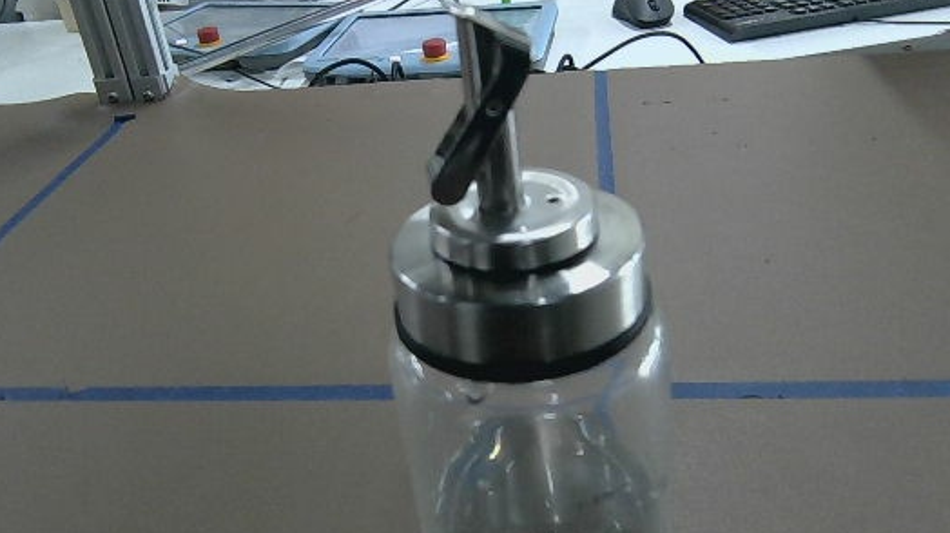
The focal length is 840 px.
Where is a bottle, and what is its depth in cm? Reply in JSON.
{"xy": [526, 356], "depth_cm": 15.0}
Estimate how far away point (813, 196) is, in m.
0.494
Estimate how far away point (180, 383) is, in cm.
40.2
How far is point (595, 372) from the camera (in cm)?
15.4
